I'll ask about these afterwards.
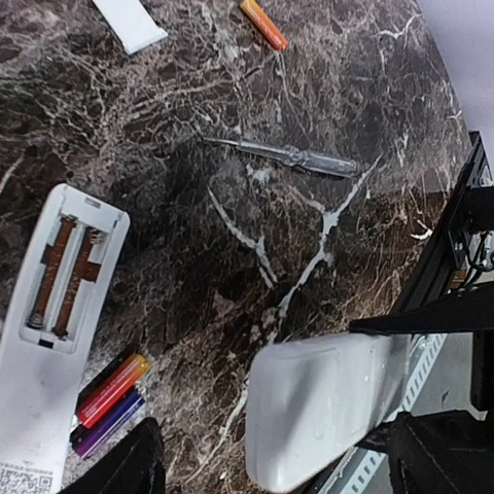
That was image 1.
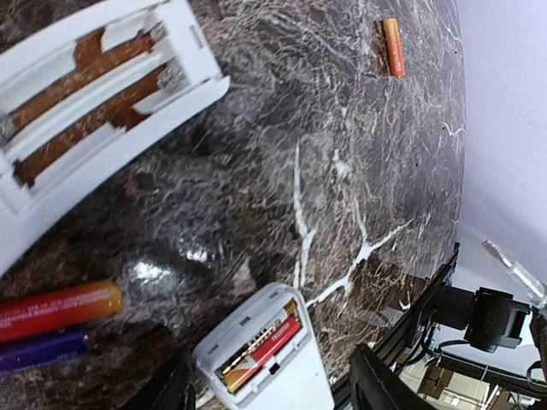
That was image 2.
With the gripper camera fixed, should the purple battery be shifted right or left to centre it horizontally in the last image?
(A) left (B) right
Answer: (B)
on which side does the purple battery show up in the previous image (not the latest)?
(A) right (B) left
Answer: (B)
